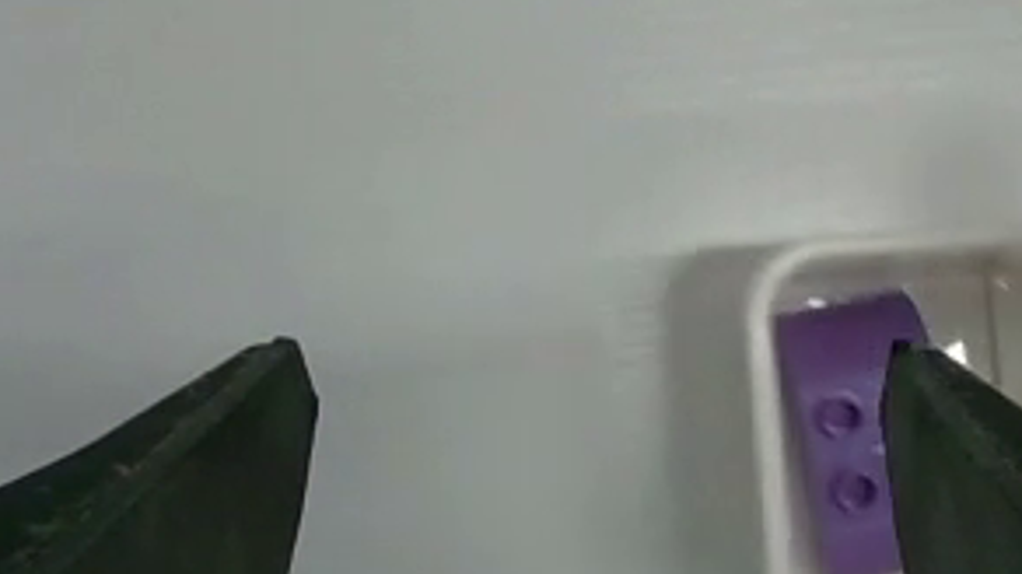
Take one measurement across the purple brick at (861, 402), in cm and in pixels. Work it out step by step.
Real size ≈ 5.9 cm
Edges: (843, 301), (893, 570)
Apparent size = √((893 − 843)² + (570 − 301)²) = 274 px
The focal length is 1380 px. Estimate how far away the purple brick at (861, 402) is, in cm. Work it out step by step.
Distance = focal length × real size / apparent size = 1380 × 5.9 / 274 = 29.7 cm
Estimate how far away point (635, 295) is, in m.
0.313
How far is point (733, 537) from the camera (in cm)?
31.2
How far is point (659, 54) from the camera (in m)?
0.319
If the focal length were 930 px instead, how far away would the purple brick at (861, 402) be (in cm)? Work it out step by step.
Distance = focal length × real size / apparent size = 930 × 5.9 / 274 = 20.0 cm
